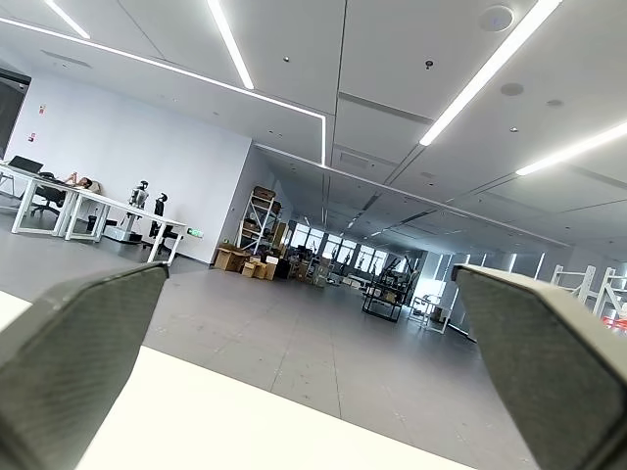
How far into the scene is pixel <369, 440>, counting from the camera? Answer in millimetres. 416 mm
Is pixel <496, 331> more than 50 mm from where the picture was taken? yes
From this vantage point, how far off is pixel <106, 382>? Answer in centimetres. 6.6 cm
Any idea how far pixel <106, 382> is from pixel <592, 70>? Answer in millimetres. 2925 mm
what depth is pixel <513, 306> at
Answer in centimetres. 6.8 cm
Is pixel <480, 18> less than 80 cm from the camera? no
